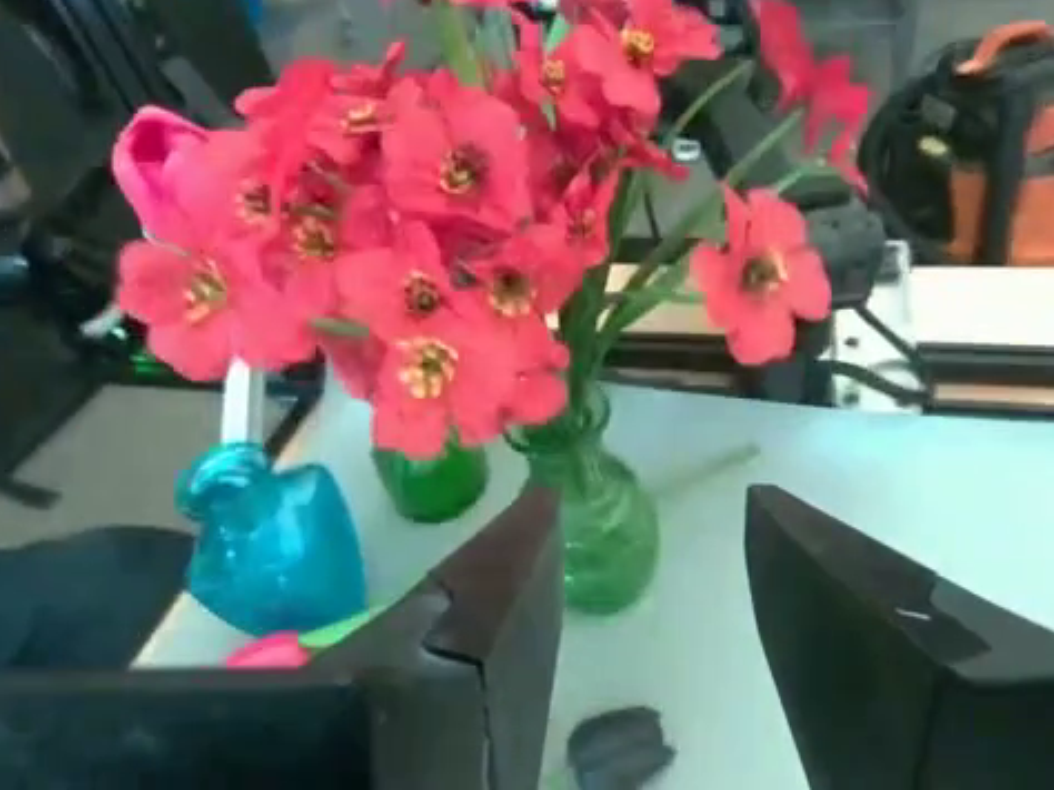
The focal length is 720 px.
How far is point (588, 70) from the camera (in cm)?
18.7
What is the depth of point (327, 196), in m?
0.156
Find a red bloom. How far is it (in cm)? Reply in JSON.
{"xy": [456, 170], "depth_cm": 15.4}
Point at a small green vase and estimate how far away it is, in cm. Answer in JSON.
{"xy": [432, 486], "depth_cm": 44.3}
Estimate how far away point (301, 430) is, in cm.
54.2
